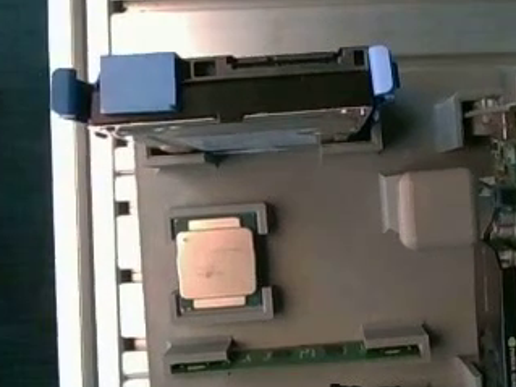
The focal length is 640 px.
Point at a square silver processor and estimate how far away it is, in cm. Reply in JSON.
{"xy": [215, 248], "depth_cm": 35.3}
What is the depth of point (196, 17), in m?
0.38
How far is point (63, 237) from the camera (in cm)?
37.4
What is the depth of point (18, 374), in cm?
117.9
